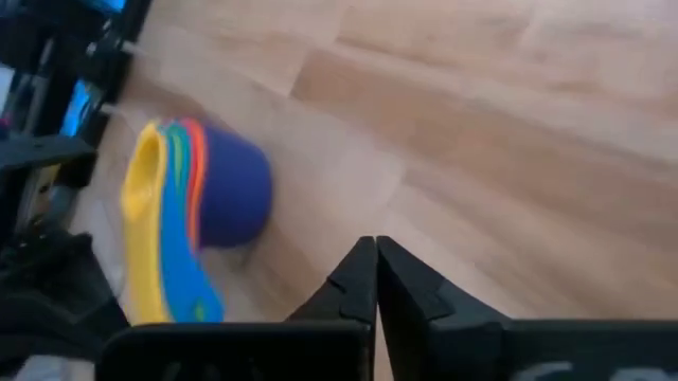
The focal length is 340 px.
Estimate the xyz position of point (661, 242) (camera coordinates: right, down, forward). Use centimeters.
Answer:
(9.5, 1.5, 10.2)

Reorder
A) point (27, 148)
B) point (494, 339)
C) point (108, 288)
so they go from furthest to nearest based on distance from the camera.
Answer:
point (108, 288), point (27, 148), point (494, 339)

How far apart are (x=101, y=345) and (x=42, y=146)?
11.1cm

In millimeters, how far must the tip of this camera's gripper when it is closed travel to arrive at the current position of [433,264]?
50

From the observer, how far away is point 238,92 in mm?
298

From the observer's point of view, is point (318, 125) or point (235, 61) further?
point (235, 61)

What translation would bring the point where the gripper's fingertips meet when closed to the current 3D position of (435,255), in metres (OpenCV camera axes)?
(0.029, 0.009, 0.040)

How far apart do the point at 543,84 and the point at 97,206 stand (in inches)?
24.01

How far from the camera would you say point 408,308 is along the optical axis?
0.225 ft

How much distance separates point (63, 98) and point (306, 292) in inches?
37.92

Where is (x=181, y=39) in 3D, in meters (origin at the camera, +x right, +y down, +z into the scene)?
(-0.201, -0.190, 0.423)

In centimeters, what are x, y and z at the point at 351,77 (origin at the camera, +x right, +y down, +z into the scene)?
(0.4, -6.9, 20.7)

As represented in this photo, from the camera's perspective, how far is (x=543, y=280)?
0.395 ft

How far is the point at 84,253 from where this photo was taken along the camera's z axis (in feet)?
0.69

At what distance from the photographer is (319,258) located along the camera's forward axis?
19.5cm

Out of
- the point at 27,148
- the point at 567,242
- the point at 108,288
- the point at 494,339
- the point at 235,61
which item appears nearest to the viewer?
the point at 494,339

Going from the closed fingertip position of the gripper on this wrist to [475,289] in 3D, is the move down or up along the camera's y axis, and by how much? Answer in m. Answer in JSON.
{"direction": "down", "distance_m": 0.020}

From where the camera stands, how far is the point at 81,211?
59.3 centimetres

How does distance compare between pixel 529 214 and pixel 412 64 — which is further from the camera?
pixel 412 64

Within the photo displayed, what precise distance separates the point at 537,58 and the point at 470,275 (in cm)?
9.1

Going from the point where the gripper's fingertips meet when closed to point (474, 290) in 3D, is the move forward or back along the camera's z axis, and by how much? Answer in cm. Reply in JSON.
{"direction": "forward", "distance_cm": 2.6}

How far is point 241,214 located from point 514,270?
0.16 m

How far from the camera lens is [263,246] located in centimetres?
23.1

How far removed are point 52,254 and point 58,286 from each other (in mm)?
20

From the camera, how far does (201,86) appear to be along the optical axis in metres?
0.35

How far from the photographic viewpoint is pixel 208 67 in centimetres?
35.3

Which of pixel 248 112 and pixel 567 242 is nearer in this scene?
pixel 567 242
